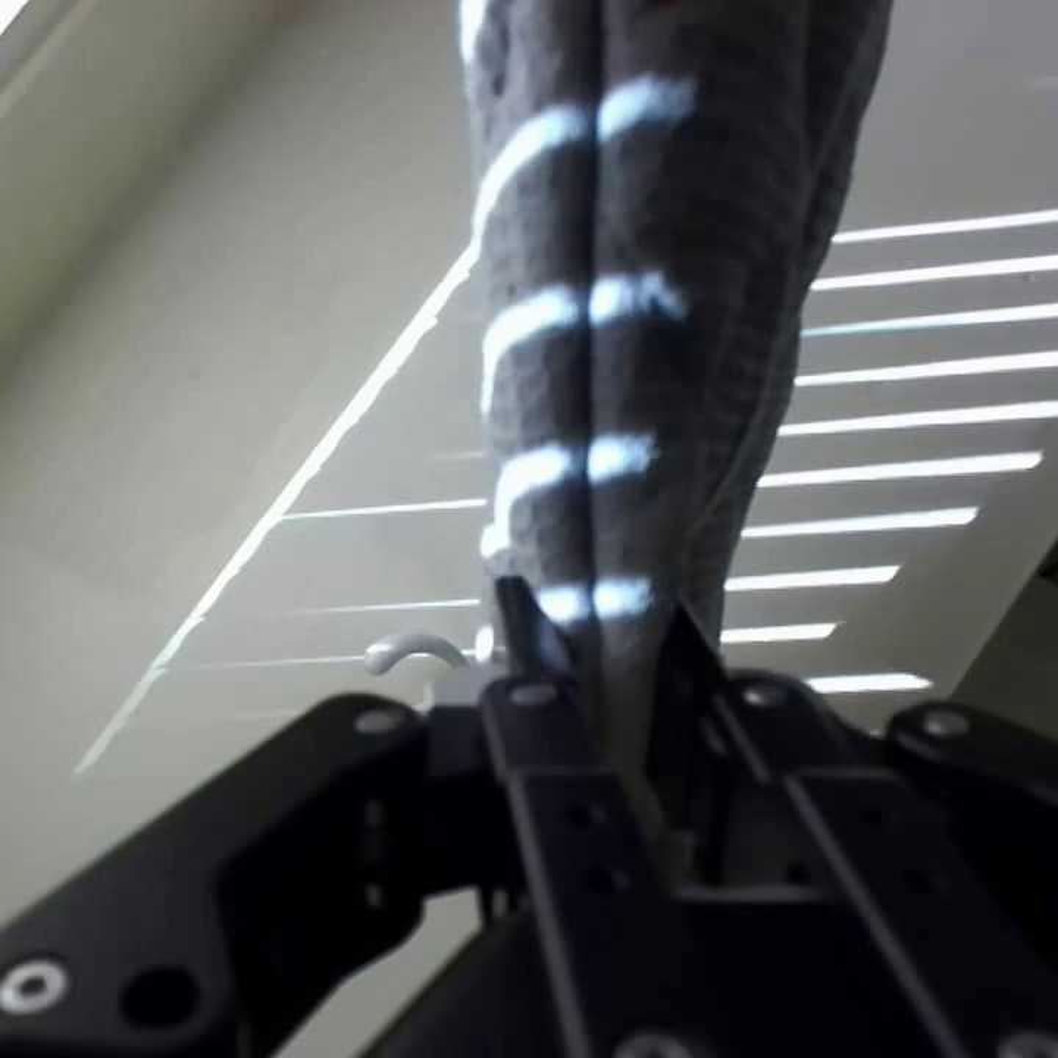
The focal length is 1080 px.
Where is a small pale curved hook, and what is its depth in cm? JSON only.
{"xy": [406, 644], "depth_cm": 35.2}
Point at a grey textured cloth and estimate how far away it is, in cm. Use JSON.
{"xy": [666, 112], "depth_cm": 12.5}
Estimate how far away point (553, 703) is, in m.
0.12
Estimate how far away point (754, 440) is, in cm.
14.8
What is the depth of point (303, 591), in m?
0.36
